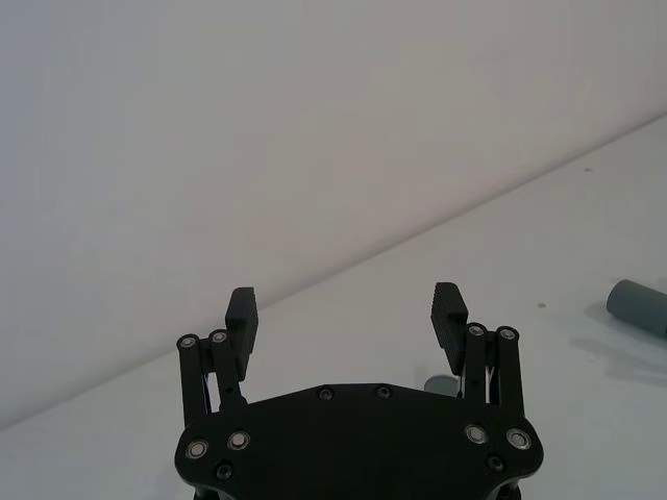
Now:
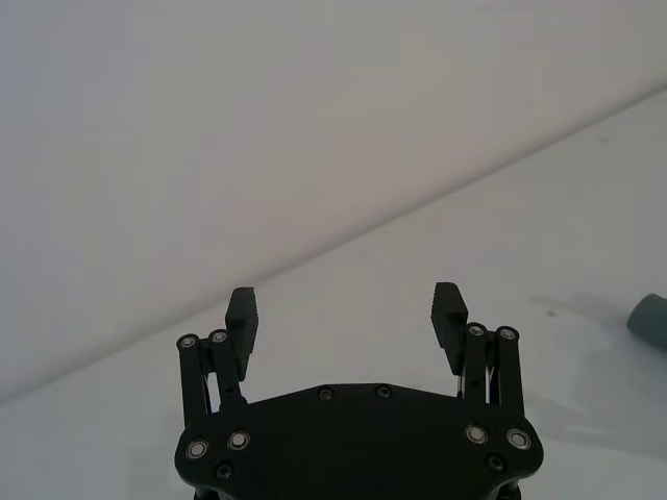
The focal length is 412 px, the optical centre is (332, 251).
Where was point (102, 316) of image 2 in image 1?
[152, 325]
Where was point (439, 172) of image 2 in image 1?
[441, 201]
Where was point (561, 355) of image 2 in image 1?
[550, 337]
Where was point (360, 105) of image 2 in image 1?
[366, 144]
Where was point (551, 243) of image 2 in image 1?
[542, 252]
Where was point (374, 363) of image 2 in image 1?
[387, 352]
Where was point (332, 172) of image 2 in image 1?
[346, 201]
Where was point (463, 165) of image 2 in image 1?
[462, 195]
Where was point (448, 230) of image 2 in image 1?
[450, 248]
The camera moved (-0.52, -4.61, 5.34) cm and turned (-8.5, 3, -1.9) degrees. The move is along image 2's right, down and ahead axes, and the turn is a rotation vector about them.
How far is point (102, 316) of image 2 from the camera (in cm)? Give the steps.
Same point in image 1: (152, 325)
Lens distortion: small
Corrected for the turn = (152, 325) rotated by (8.5, -3, 1.9) degrees = (127, 258)
Parallax in y = 258 - 316 = -58 px
Pixels from centre = 258 - 251 = 7 px
Depth = (focal length * move down - pixels from centre * move ahead) / parallax = (412 * (-4.61) - 7 * 5.34) / (-58) = (-1899.32 - 37.38) / (-58) = -1936.7 / (-58) = 33.4 cm
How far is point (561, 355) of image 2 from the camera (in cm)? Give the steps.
Same point in image 1: (550, 337)
Lens distortion: small
Corrected for the turn = (550, 337) rotated by (8.5, -3, 1.9) degrees = (517, 280)
Parallax in y = 280 - 355 = -75 px
Pixels from centre = 280 - 251 = 29 px
Depth = (focal length * move down - pixels from centre * move ahead) / parallax = (412 * (-4.61) - 29 * 5.34) / (-75) = (-1899.32 - 154.86) / (-75) = -2054.18 / (-75) = 27.4 cm
